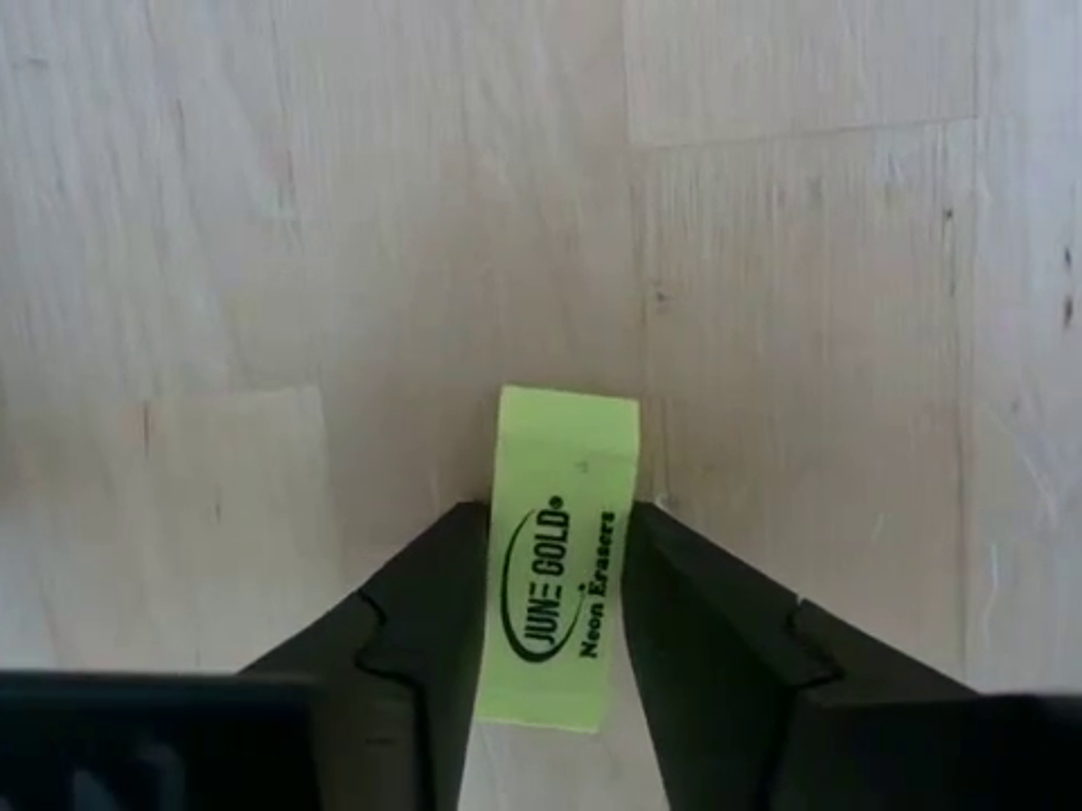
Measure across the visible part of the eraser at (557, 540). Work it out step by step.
Real size ≈ 4.7 cm
Edges: (539, 726), (573, 392)
Size in pixels = √((573 − 539)² + (726 − 392)²) = 336 px
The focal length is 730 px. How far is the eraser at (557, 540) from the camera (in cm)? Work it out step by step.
Distance from the camera = focal length × real size ÷ size in pixels = 730 × 4.7 ÷ 336 = 10.2 cm
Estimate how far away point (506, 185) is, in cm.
9.5
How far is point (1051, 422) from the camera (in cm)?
10.0
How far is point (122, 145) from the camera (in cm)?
9.5
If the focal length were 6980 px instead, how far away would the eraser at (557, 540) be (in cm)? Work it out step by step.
Distance from the camera = focal length × real size ÷ size in pixels = 6980 × 4.7 ÷ 336 = 97.6 cm
